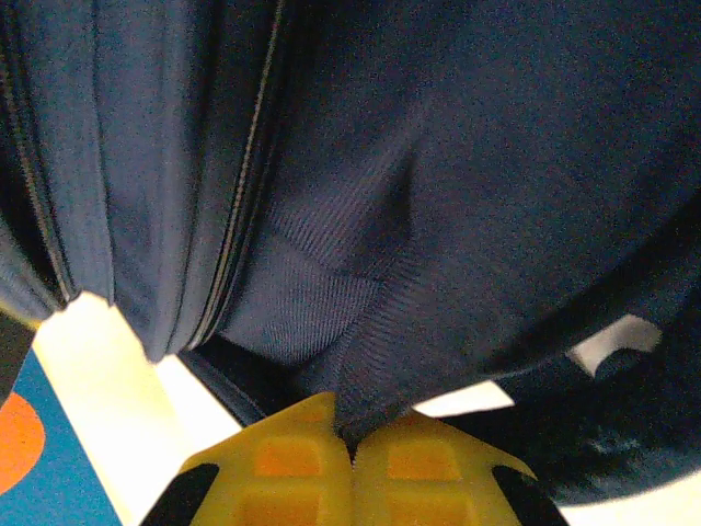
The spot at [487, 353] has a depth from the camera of 7.0 centimeters.
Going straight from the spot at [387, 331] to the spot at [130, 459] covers 77.6 centimeters.
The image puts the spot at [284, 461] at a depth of 7.0 centimeters.
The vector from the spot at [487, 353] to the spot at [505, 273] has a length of 1.3 centimeters.
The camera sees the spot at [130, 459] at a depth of 68.9 centimeters.
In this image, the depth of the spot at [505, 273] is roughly 6.8 centimeters.
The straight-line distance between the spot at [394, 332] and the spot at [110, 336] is 76.9 centimeters.
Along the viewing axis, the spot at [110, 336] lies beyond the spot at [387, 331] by 64.2 centimeters.
